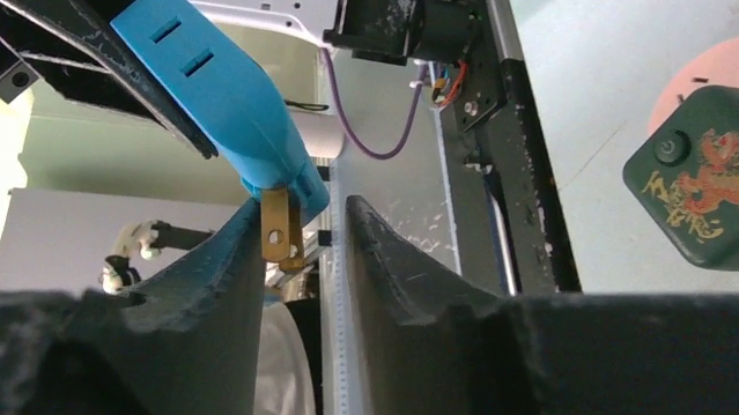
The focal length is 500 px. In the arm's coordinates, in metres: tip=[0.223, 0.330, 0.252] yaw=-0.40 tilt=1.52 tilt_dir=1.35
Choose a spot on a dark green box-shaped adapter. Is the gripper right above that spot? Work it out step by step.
Dark green box-shaped adapter: at (709, 170)
Spot straight below the gripper: (704, 241)
Gap right in the picture: about 0.012 m
Gap up in the picture: about 0.023 m
Picture right, in the arm's axes = (cos(yaw), sin(yaw)) = (cos(-0.40), sin(-0.40)) = (0.921, -0.389)
Picture up, in the arm's axes = (-sin(yaw), cos(yaw)) = (0.389, 0.921)
Move = gap right * picture right + gap up * picture up = 0.012 * (0.921, -0.389) + 0.023 * (0.389, 0.921) = (0.020, 0.017) m
Goal = tip + move = (0.223, 0.330) + (0.020, 0.017) = (0.243, 0.347) m
Distance to move = sqrt(0.020^2 + 0.017^2) = 0.026 m
Lined up (within 0.02 m)? 0.026 >= 0.02, so no
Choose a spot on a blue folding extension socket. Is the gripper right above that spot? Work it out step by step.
Blue folding extension socket: at (219, 86)
Spot straight below the gripper: (704, 241)
Gap right in the picture: about 0.055 m (measured parallel to the ground, though from here the point appears left of the landing spot)
Gap up in the picture: about -0.001 m
Picture right, in the arm's axes = (cos(yaw), sin(yaw)) = (cos(-0.40), sin(-0.40)) = (0.921, -0.389)
Picture up, in the arm's axes = (-sin(yaw), cos(yaw)) = (0.389, 0.921)
Move = gap right * picture right + gap up * picture up = 0.055 * (0.921, -0.389) + (-0.001) * (0.389, 0.921) = (0.050, -0.022) m
Goal = tip + move = (0.223, 0.330) + (0.050, -0.022) = (0.273, 0.308) m
Distance to move = sqrt(0.050^2 + (-0.022)^2) = 0.055 m
Lined up (within 0.02 m)? 0.055 >= 0.02, so no
